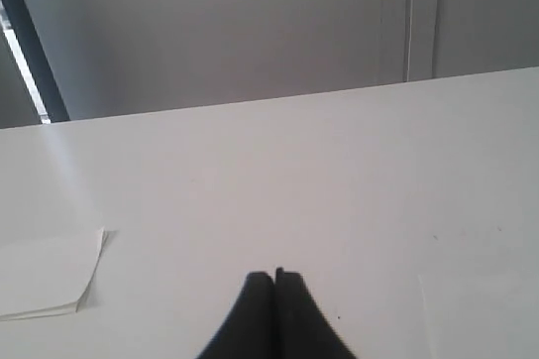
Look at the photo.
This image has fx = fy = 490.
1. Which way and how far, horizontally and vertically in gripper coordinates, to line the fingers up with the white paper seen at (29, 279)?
You'd move 8.6 inches to the left and 6.8 inches down.
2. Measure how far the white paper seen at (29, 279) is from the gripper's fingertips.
15.8 inches from the fingertips.
